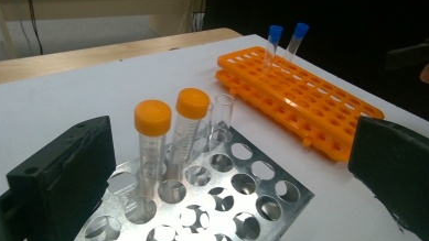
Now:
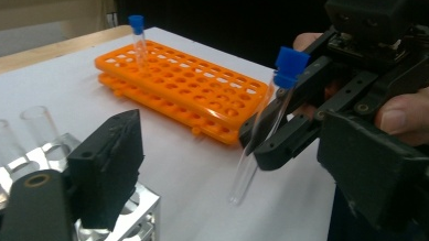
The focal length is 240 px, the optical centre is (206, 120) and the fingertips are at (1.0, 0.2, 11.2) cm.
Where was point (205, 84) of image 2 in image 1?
[321, 99]
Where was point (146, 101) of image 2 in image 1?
[259, 104]
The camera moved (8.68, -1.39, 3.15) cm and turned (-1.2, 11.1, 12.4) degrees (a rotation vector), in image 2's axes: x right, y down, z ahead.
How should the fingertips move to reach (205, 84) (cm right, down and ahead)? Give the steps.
In image 1: (321, 99)
Lens distortion: small
With the camera's turn undone = (321, 99) rotated by (1.2, -11.1, -12.4) degrees = (262, 78)
Disparity in x = 262 - 205 = 57 px
Pixels from centre = 262 - 206 = 56 px
Depth = (focal length × move right - pixels from centre × move ahead) / disparity = (240 × 8.68 - 56 × 3.15) / 57 = (2083.2 - 176.4) / 57 = 1906.8 / 57 = 33.5 cm
Right of the camera = (x - centre x) × depth / focal length = (205 - 206) × 33.5 / 240 = -0.1 cm
Down from the camera = (y - centre y) × depth / focal length = (84 - 120) × 33.5 / 240 = -5.0 cm
From the fingertips = (right, down, depth) - fingertips = (-0.1, -5.0, 33.5) - (1.0, 0.2, 11.2) = (-1.1, -5.2, 22.3) cm
Between the fingers? no
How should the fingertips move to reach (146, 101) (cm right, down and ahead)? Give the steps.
In image 1: (259, 104)
Lens distortion: small
With the camera's turn undone = (259, 104) rotated by (1.2, -11.1, -12.4) degrees = (207, 94)
Disparity in x = 207 - 146 = 61 px
Pixels from centre = 207 - 206 = 1 px
Depth = (focal length × move right - pixels from centre × move ahead) / disparity = (240 × 8.68 - 1 × 3.15) / 61 = (2083.2 - 3.15) / 61 = 2080.05 / 61 = 34.1 cm
Right of the camera = (x - centre x) × depth / focal length = (146 - 206) × 34.1 / 240 = -8.5 cm
Down from the camera = (y - centre y) × depth / focal length = (101 - 120) × 34.1 / 240 = -2.7 cm
From the fingertips = (right, down, depth) - fingertips = (-8.5, -2.7, 34.1) - (1.0, 0.2, 11.2) = (-9.5, -2.9, 22.9) cm
Between the fingers? no
